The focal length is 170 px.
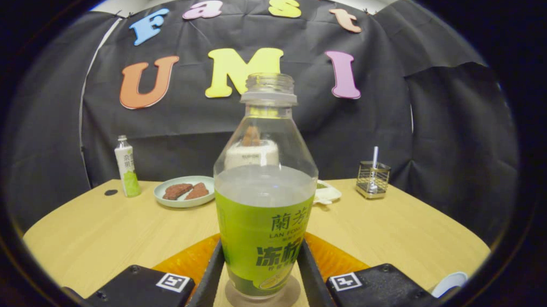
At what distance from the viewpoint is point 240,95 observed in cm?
66.8

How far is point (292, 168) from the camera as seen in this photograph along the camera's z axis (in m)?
0.084

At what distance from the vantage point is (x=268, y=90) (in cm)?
8.4

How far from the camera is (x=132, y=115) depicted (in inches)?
21.55

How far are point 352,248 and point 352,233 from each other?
0.048 meters

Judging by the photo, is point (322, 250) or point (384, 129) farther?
point (384, 129)

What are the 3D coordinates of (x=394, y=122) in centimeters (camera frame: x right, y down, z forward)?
(64.8, -20.6, 74.6)

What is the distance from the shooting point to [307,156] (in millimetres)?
93

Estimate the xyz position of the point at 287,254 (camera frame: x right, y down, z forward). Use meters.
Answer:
(0.010, 0.070, 0.088)

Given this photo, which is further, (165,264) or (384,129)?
(384,129)

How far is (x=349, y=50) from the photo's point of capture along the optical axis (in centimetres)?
68.1

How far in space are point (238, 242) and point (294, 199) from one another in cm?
4.3

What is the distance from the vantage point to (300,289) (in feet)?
0.465

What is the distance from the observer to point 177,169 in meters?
0.624

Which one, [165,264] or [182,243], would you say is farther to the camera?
[182,243]

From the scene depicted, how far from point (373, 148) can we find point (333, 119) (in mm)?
269

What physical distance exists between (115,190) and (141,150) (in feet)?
0.776
